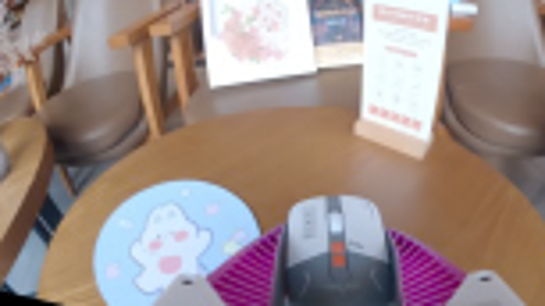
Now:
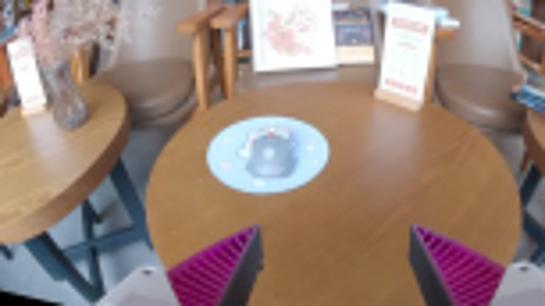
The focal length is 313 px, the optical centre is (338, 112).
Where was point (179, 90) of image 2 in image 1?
[125, 116]
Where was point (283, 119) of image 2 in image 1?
[203, 186]
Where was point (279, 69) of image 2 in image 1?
[240, 82]
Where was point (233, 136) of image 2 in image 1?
[131, 218]
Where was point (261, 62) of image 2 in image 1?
[217, 74]
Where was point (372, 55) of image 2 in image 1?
[363, 54]
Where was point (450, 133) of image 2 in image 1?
[475, 199]
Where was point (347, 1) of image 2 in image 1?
out of view
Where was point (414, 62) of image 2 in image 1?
[415, 79]
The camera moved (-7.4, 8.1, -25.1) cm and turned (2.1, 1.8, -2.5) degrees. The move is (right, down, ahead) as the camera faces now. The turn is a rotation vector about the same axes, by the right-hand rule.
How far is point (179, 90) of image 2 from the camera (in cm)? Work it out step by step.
Match in image 1: (125, 116)
Lens distortion: too large to triangulate
Depth ~ 91.3 cm
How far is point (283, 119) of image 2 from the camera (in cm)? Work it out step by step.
Match in image 1: (203, 186)
Lens distortion: too large to triangulate
Depth ~ 59.4 cm
